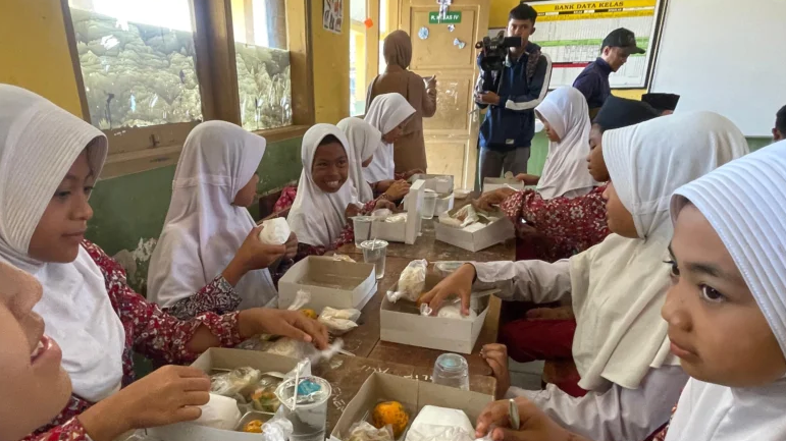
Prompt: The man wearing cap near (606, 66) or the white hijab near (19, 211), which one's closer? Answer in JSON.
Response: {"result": "white hijab"}

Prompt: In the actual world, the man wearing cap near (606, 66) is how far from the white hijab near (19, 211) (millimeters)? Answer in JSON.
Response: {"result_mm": 2909}

